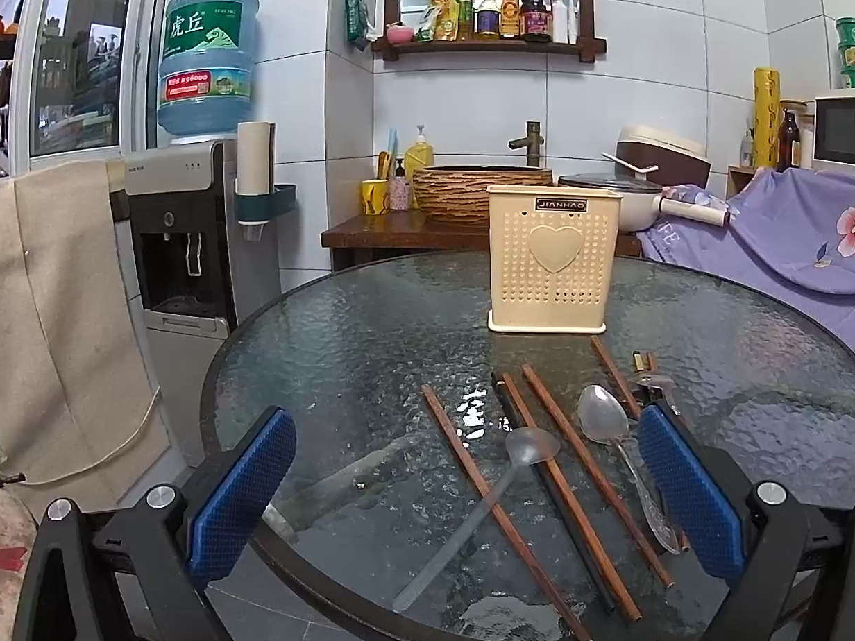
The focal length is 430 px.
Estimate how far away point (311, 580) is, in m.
0.165
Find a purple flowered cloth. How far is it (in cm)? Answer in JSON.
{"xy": [825, 228], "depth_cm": 75.9}
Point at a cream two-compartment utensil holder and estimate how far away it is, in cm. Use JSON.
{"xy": [552, 238], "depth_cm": 43.3}
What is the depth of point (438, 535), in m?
0.206
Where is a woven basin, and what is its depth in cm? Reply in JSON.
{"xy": [452, 193], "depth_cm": 102.3}
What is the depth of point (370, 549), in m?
0.194
